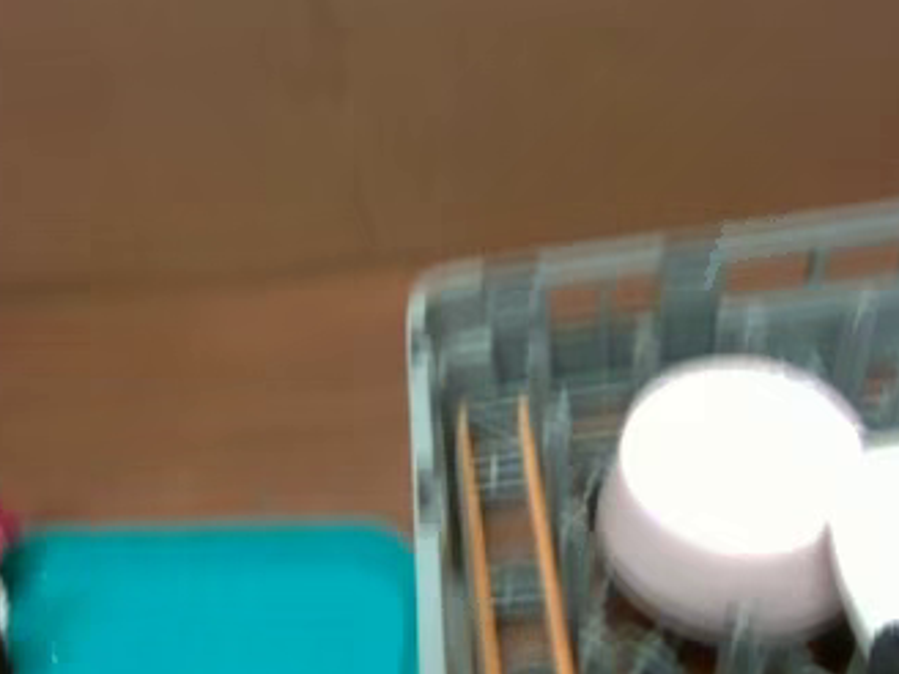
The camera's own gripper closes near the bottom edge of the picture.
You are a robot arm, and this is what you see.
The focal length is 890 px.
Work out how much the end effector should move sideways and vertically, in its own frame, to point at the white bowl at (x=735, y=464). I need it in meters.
Move the gripper 0.117 meters to the right and 0.118 meters down.
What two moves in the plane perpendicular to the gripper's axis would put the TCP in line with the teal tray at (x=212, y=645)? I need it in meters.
In the tool frame, pointing the fingers straight at the teal tray at (x=212, y=645) calls for a shift of 0.109 meters to the left and 0.242 meters down.
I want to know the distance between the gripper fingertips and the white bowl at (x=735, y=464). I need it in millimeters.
Close to 282 millimeters.
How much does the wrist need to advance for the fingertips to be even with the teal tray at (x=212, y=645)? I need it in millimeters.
About 259 millimeters along the axis.
